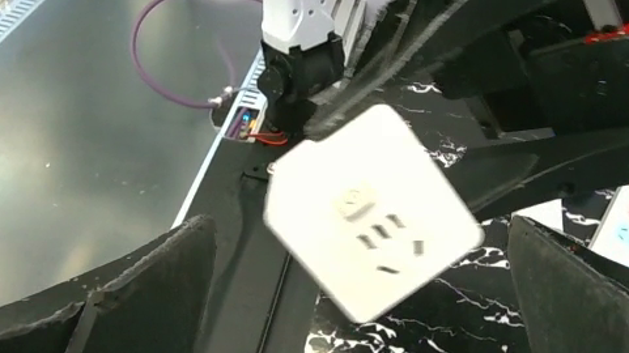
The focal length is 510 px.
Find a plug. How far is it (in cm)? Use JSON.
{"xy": [362, 205], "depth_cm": 17.7}
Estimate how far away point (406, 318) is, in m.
0.52
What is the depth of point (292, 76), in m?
0.54
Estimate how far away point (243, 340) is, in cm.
48.5
